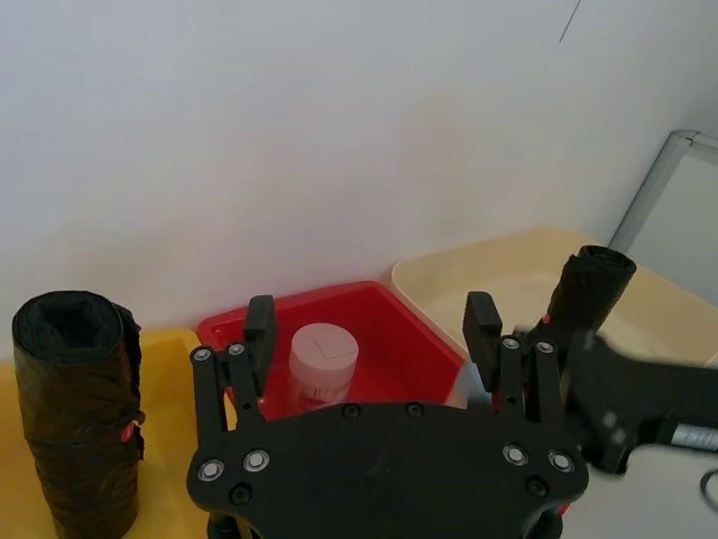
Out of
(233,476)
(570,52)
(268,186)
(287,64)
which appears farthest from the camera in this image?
(570,52)

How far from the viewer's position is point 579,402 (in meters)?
0.218

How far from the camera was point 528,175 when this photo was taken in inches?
21.88

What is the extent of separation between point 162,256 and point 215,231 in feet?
0.132

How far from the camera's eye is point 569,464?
4.13 inches

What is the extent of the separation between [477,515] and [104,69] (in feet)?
0.839

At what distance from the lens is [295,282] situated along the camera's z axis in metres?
0.399

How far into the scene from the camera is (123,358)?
20.1 centimetres

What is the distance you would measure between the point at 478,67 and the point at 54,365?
0.385 meters

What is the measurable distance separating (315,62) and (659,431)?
11.49 inches

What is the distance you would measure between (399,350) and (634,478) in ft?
0.860

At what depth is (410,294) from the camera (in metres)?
0.511

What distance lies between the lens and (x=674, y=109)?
0.705 metres

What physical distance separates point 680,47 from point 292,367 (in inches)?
26.21

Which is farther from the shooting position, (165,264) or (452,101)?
(452,101)

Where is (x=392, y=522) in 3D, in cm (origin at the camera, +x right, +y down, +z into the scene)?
(0.7, 5.3, 9.3)

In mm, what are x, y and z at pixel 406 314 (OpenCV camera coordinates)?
(46, 42, 417)

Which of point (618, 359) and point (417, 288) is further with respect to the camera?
point (417, 288)

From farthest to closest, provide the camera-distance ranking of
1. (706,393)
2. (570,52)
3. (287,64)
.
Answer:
(570,52)
(287,64)
(706,393)

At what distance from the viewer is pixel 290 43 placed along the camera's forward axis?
28.0 centimetres

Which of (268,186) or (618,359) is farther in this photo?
(268,186)

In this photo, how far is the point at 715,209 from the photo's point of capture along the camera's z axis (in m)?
0.744

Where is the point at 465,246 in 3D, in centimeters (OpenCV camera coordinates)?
(13.5, -3.1, 55.8)
